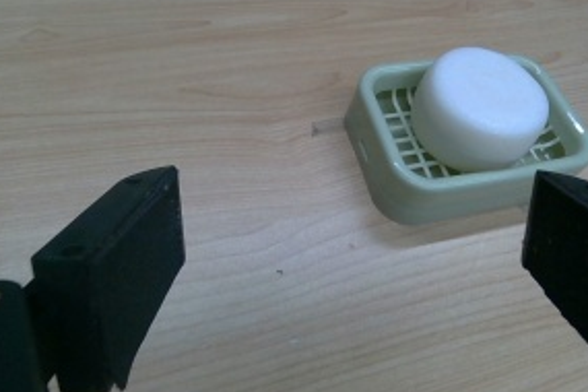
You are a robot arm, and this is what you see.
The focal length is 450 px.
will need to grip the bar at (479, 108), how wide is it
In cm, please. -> Around 6.2 cm, I'd say.
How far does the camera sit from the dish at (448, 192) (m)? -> The camera is 0.217 m from the dish at (448, 192).
